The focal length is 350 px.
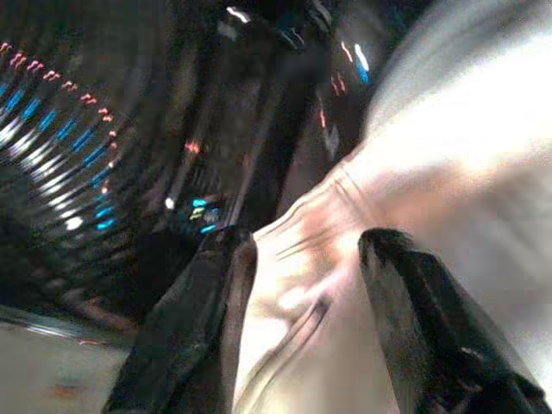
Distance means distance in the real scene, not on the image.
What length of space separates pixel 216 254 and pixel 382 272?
0.128 ft

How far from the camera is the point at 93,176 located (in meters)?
0.421

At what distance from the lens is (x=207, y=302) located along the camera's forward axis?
6.5 centimetres

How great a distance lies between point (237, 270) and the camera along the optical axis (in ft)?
0.249

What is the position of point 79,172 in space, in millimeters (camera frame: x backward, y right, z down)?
(-420, -239, -40)

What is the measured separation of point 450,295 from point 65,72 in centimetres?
49.3

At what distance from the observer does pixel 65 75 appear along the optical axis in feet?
1.386

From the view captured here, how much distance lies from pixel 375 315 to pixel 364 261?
16 mm

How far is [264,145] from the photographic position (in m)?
0.359

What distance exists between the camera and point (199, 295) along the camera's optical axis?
6.7cm

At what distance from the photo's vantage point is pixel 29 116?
41.6 centimetres

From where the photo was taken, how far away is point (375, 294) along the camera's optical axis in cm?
9.0

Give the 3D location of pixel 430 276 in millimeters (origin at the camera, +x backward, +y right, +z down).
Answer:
(-70, 30, 14)

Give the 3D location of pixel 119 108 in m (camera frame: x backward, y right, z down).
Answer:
(-0.425, -0.193, -0.119)

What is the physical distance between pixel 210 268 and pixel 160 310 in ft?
0.042

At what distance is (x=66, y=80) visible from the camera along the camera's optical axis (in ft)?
1.389
